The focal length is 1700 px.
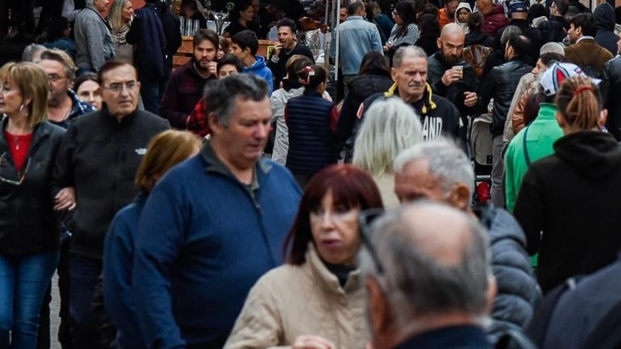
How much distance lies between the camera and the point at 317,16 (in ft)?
75.4

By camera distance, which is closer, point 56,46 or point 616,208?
point 616,208

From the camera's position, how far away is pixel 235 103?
19.1 ft

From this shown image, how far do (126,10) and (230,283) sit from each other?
36.9 feet

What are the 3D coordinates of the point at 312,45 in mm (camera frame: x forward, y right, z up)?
(20097, 24, 1524)

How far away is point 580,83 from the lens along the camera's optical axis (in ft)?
24.0

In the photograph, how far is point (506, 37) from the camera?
1339 centimetres

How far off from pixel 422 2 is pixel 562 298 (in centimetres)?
2144

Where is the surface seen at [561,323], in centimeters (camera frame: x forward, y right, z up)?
(367, 54, -32)

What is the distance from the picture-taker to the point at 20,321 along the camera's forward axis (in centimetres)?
795

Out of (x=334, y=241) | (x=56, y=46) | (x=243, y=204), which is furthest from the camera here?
(x=56, y=46)

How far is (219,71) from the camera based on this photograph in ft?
38.3

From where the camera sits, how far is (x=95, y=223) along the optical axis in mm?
7698

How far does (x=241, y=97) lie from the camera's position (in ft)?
19.2

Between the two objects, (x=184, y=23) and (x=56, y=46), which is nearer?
(x=56, y=46)

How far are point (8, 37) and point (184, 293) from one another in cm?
2306

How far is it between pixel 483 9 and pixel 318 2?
14.2 ft

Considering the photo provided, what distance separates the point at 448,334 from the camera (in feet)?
9.59

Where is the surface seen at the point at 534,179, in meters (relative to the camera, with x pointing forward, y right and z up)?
(6.75, 0.89, -0.02)

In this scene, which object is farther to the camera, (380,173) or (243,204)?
(380,173)

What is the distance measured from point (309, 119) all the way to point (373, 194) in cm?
634

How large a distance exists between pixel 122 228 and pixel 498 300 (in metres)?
1.84

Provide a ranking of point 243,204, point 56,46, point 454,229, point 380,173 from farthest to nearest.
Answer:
point 56,46, point 380,173, point 243,204, point 454,229
